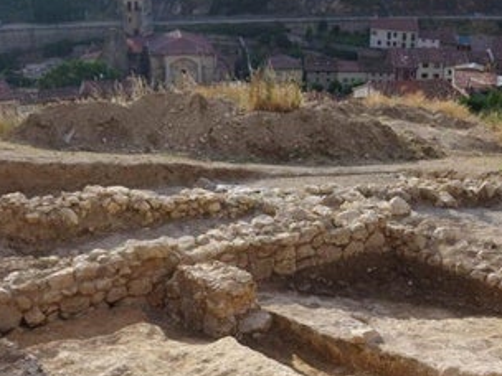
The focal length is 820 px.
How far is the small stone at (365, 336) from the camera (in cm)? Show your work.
Edges: (351, 336), (381, 337)
True size ≈ 25.0 cm
Apparent size = sqrt((381 - 351)^2 + (337 - 336)^2) = 30 px
Depth = focal length * true size / apparent size = 820 * 25.0 / 30 = 683.3 cm
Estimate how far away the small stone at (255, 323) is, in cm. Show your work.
Edges: (238, 325), (272, 319)
True size ≈ 30.8 cm
Apparent size = sqrt((272 - 238)^2 + (325 - 319)^2) = 35 px
Depth = focal length * true size / apparent size = 820 * 30.8 / 35 = 721.6 cm
